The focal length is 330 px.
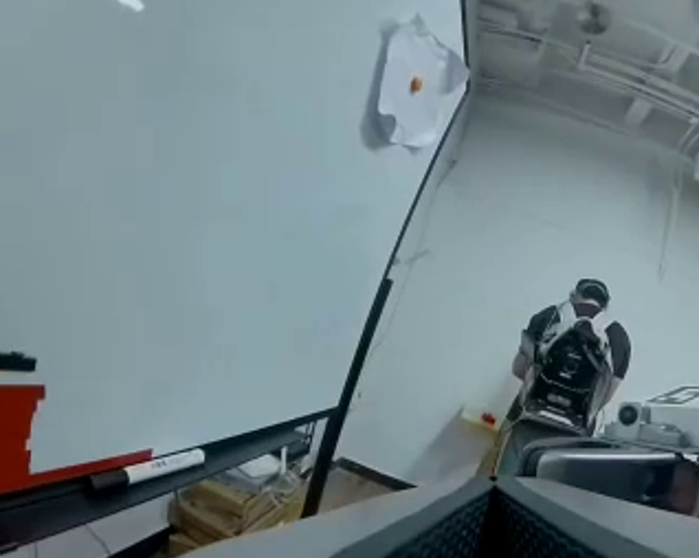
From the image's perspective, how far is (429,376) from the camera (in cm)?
213.9

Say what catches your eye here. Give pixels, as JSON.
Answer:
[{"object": "marker", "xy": [146, 466]}]

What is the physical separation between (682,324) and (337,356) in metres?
2.450

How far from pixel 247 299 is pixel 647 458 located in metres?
0.431

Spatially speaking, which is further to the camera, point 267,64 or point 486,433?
point 486,433

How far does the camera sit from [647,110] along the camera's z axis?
66.51 inches

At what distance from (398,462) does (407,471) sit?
8.6 cm

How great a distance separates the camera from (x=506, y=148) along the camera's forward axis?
2.313m

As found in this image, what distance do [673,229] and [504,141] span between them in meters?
1.526

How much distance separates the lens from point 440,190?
2431 mm

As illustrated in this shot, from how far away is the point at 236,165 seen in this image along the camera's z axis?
0.353 m

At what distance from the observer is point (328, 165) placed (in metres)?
0.485

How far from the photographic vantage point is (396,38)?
0.475 meters

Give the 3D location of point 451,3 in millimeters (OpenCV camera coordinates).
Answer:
(154, -567, 563)

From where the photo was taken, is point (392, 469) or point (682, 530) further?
point (392, 469)

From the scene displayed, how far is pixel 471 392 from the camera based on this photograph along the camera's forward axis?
2006mm

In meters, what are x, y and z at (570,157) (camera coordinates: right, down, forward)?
(1.609, -1.010, 2.103)

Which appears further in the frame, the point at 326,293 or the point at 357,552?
the point at 326,293
